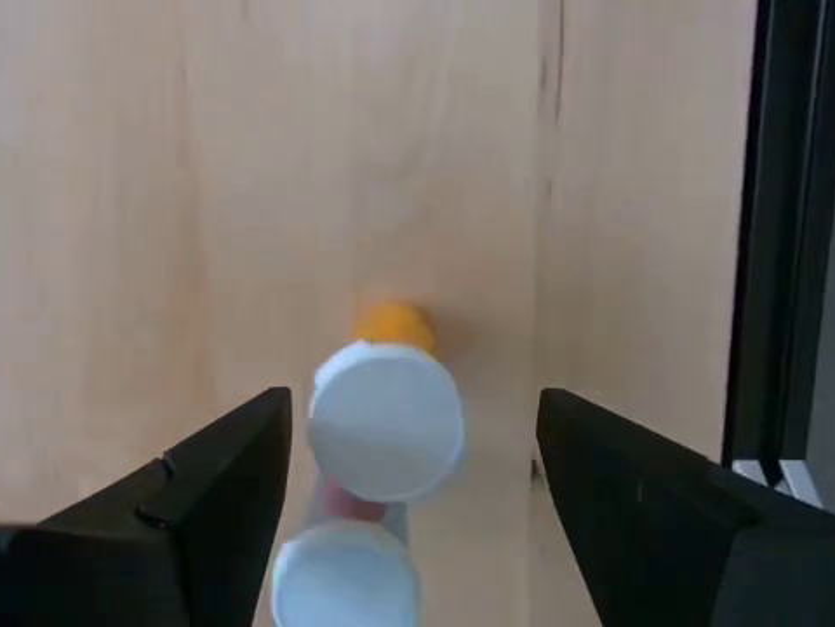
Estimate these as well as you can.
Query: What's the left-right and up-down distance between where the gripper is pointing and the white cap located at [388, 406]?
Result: Left 0.8 cm; up 1.0 cm.
